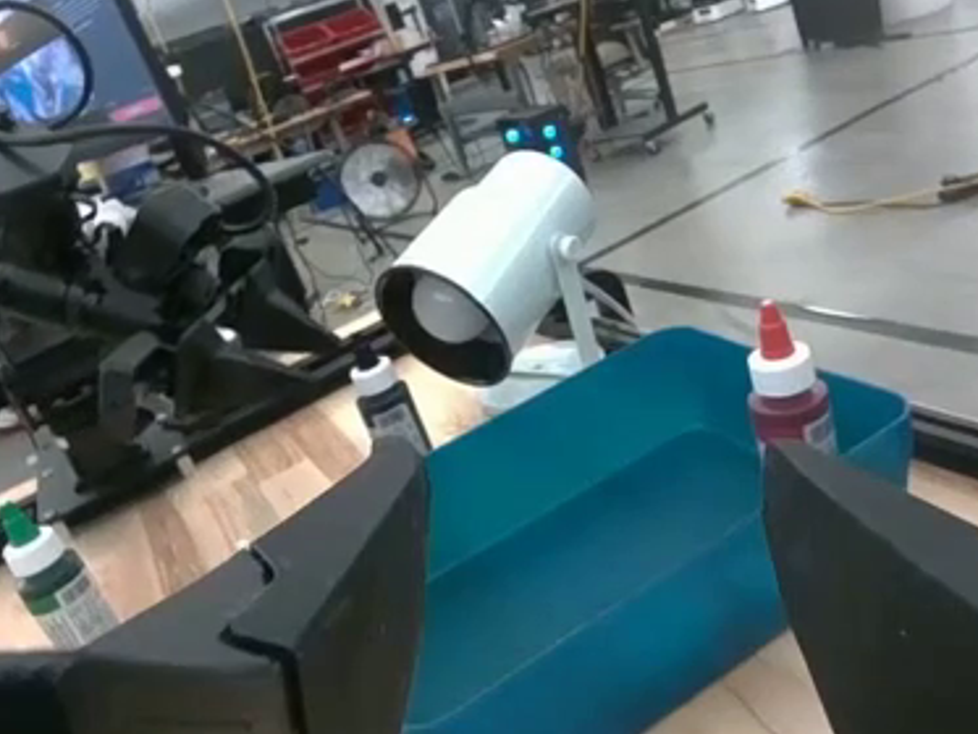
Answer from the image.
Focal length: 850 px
Q: If a scanner swept across the photo starting from its right edge, which would it reach first, the red-capped bottle at <790, 394> or the tiny dark bottle at <384, 394>?
[A] the tiny dark bottle
[B] the red-capped bottle
A: B
Q: When the tiny dark bottle at <384, 394> is pulled away from the red-capped bottle at <790, 394>, which side of the tiny dark bottle at <384, 394> goes last, right or left?
[A] left
[B] right
A: B
Q: Which way should the red cap at <772, 328> slide to reach the farther side edge of the photo, left or right?
[A] left
[B] right
A: A
